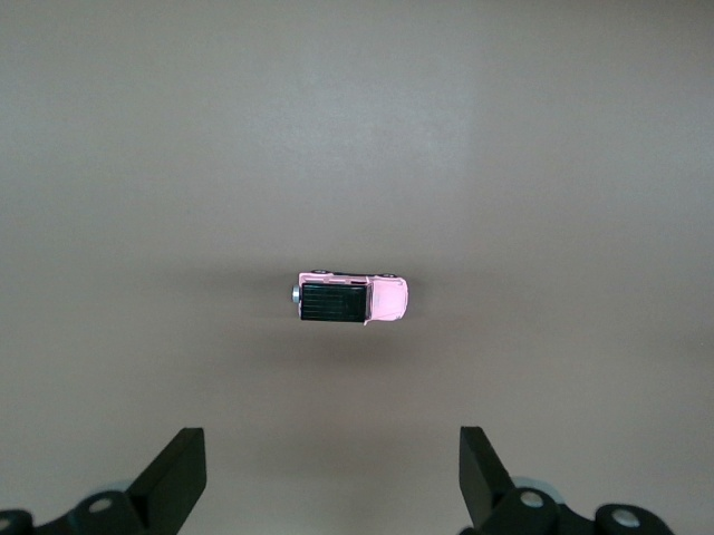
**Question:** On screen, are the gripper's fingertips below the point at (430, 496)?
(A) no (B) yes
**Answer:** A

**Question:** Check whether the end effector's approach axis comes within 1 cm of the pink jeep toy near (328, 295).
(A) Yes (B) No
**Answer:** B

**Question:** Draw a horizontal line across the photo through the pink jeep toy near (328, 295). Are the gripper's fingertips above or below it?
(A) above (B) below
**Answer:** B

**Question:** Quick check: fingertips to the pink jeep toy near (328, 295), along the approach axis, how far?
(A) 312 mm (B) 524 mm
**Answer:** A

